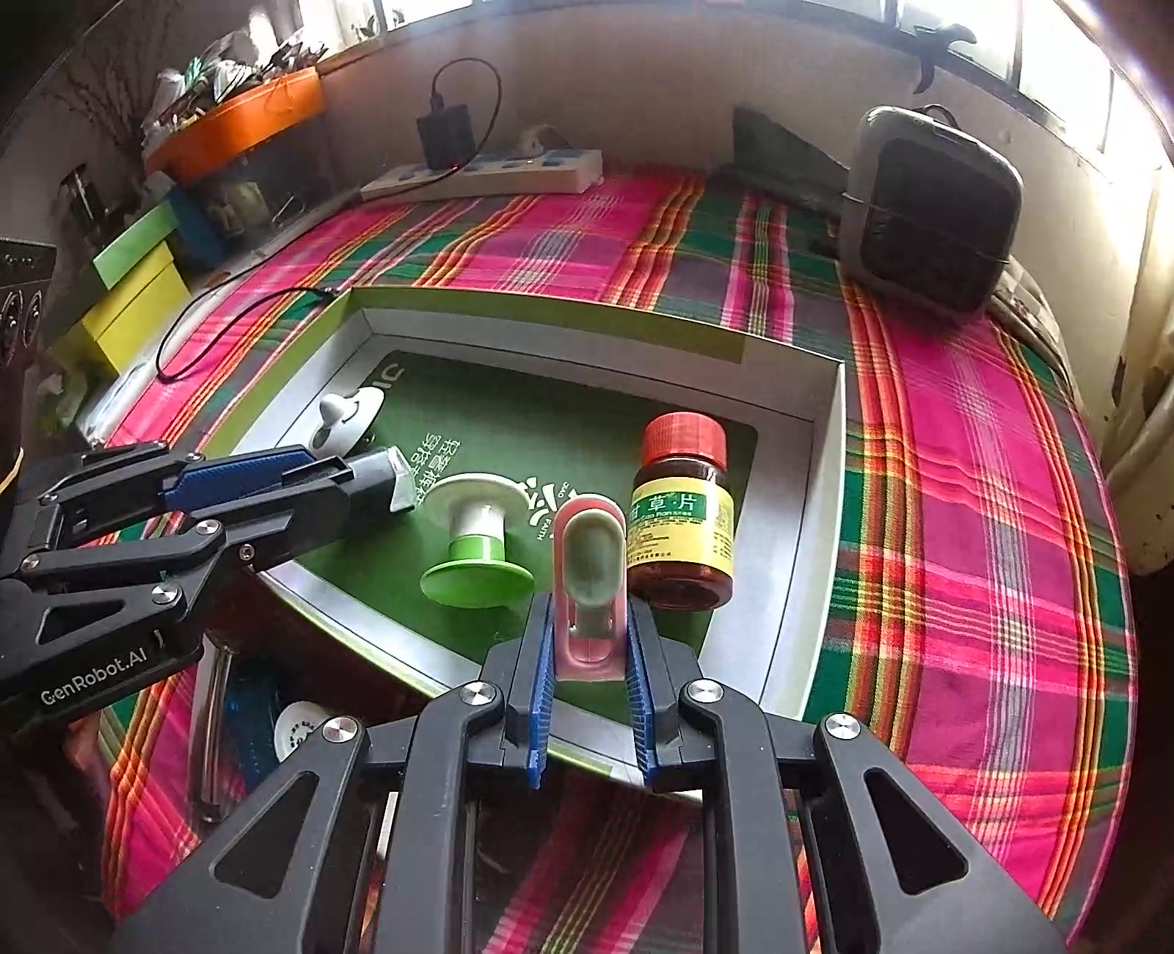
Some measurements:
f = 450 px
> If you sort the bottle seen at (x=682, y=505) and the spool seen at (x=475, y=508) by x ascending, which is at index 0, the bottle seen at (x=682, y=505) or the spool?
1: the bottle
2: the spool
2: the spool
> Two claims: the bottle seen at (x=682, y=505) is to the left of the spool, or the bottle seen at (x=682, y=505) is to the right of the spool, from the camera's view. Which direction appears in the false claim: right or left?
1: left
2: right
1: left
